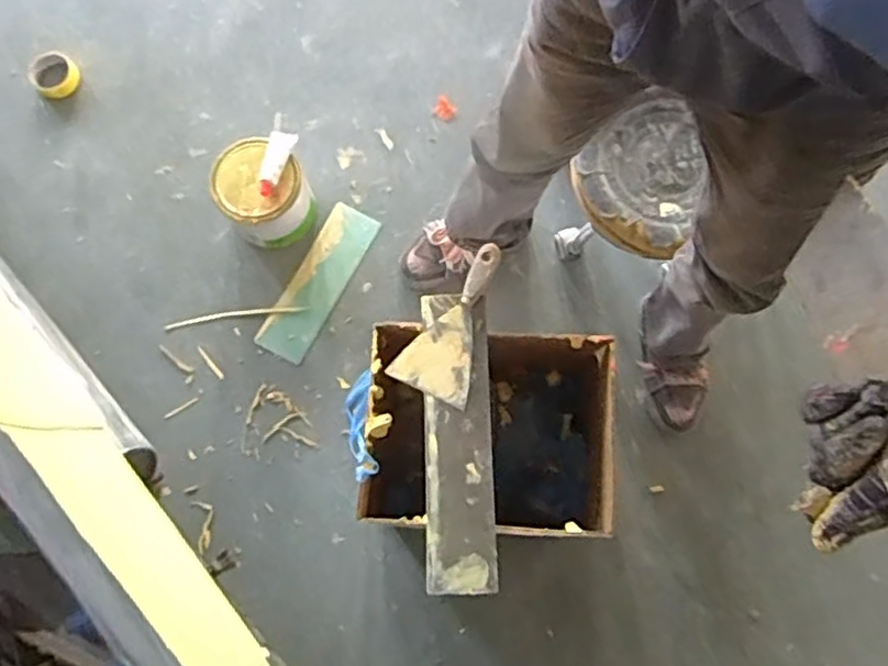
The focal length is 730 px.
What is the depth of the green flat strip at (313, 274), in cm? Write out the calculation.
Edges: (361, 212), (274, 355)
Real span across the view ≈ 31.8 cm
Apparent span = √((361 - 274)² + (355 - 212)²) = 167 px
Depth = focal length · real span / apparent span = 730 · 31.8 / 167 = 139.0 cm
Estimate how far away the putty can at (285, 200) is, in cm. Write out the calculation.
Edges: (236, 141), (288, 245)
Real span across the view ≈ 21.7 cm
Apparent span = √((288 - 236)² + (245 - 141)²) = 116 px
Depth = focal length · real span / apparent span = 730 · 21.7 / 116 = 136.6 cm
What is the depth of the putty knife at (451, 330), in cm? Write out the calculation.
Edges: (497, 246), (422, 392)
Real span across the view ≈ 22.4 cm
Apparent span = √((497 - 422)² + (392 - 246)²) = 164 px
Depth = focal length · real span / apparent span = 730 · 22.4 / 164 = 99.7 cm
